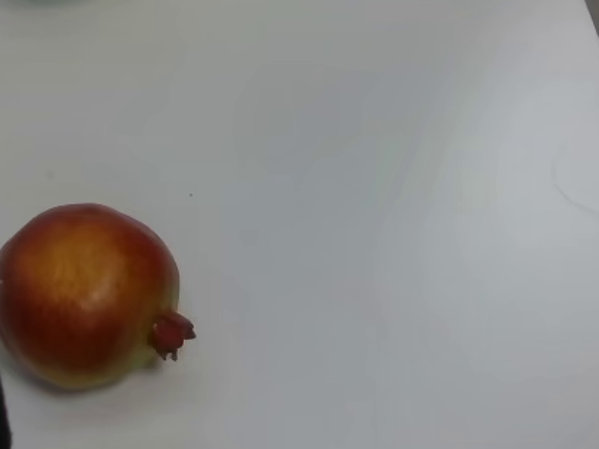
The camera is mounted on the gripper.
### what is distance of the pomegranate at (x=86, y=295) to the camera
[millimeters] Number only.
344

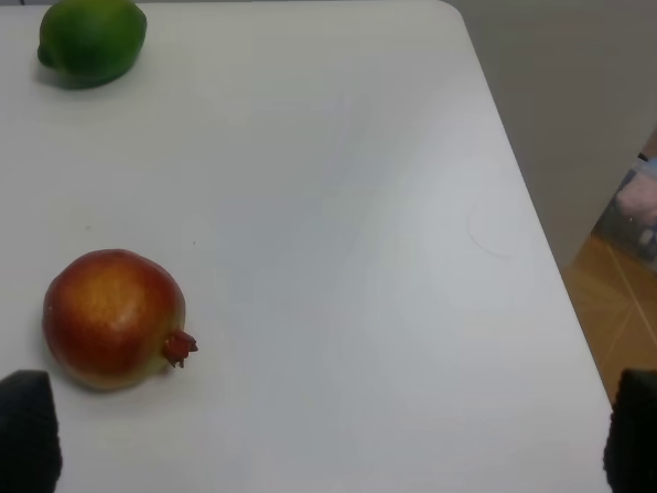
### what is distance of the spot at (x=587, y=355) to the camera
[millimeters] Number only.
385

